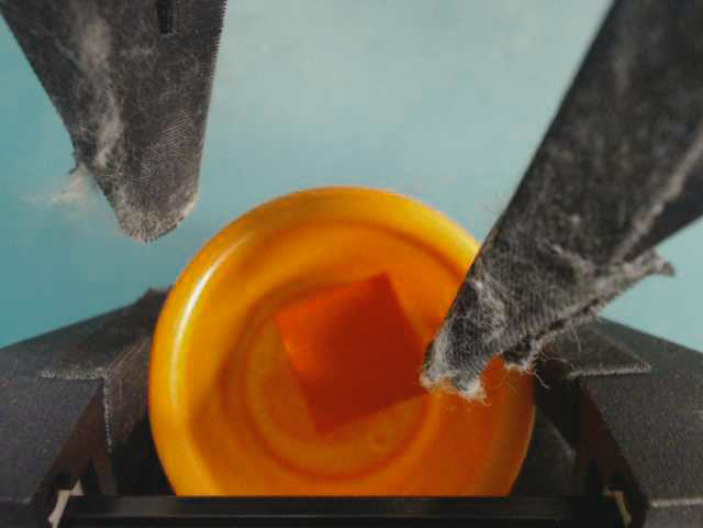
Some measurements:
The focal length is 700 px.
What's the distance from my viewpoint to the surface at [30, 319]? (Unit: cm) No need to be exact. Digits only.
24
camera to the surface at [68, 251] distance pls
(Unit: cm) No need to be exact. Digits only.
24
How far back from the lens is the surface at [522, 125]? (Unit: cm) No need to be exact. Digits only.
26
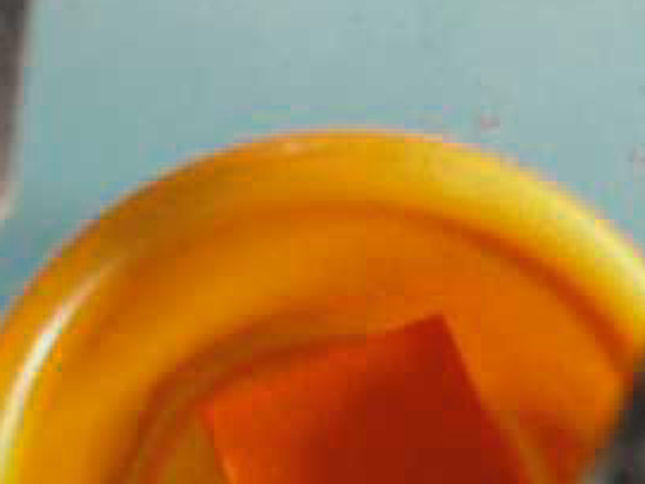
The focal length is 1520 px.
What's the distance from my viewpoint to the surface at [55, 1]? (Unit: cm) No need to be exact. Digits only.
26
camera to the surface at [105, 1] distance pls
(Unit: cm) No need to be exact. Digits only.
26
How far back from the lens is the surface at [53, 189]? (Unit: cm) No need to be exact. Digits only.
25
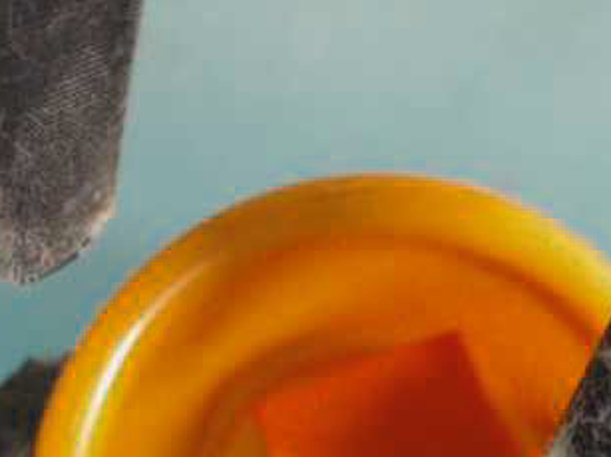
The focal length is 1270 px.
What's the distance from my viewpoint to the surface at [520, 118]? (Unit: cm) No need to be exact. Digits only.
26
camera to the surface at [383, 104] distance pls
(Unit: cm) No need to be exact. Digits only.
26
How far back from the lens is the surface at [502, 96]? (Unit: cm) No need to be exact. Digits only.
26
